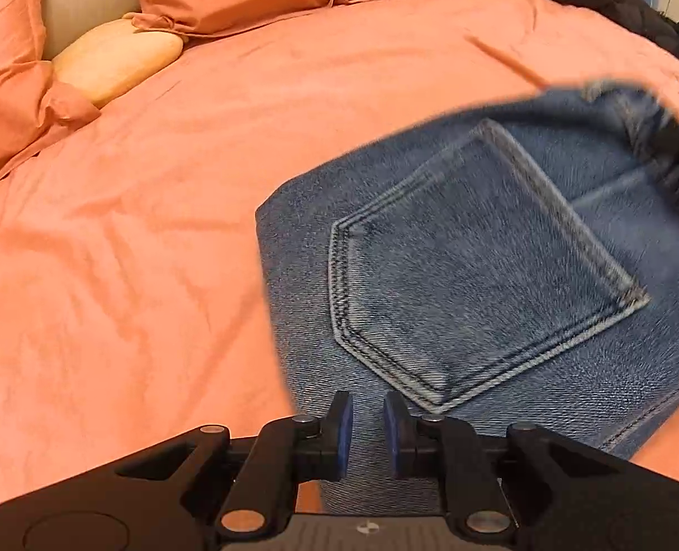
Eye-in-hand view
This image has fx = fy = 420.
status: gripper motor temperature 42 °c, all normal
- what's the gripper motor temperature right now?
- 42 °c
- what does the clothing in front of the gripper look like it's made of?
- it looks like it's made of denim.
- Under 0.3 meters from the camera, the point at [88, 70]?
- No
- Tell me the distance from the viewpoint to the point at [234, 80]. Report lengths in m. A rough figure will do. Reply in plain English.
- Its depth is about 0.47 meters.
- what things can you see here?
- there's a piece of blue denim clothing with a pocket, an orange sheet, some orange pillows, a yellowish rounded cushion-like thing, and a black gripper at the bottom.
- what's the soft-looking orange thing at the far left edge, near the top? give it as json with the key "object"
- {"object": "pillow"}
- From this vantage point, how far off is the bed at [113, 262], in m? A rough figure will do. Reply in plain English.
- 0.32 meters or so.
